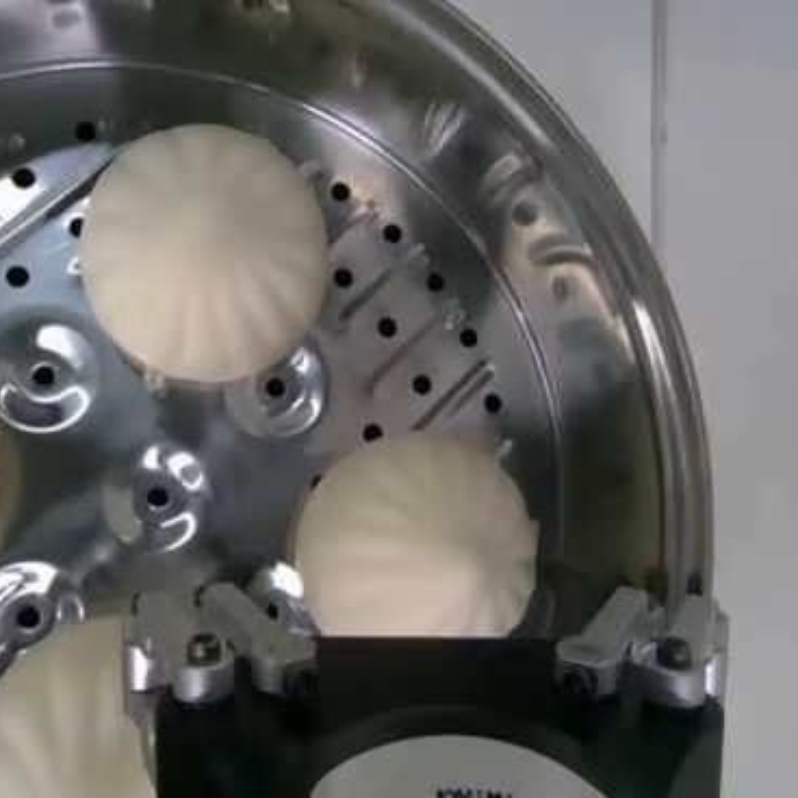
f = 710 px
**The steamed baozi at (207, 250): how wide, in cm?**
About 7.1cm

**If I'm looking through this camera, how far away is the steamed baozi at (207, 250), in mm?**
About 192mm

